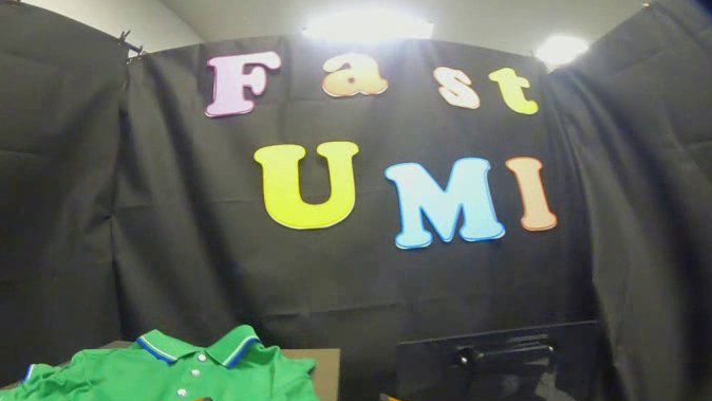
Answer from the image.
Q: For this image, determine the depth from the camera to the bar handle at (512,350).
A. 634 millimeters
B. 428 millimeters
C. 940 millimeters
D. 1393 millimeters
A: B. 428 millimeters
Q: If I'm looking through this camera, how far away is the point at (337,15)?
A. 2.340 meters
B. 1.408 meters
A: A. 2.340 meters
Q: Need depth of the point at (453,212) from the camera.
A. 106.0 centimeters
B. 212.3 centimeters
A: A. 106.0 centimeters
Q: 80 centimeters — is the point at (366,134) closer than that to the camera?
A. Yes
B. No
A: B. No
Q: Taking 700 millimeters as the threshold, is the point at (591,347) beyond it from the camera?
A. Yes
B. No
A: B. No
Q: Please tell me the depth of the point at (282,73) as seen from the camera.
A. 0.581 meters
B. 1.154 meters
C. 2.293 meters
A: B. 1.154 meters
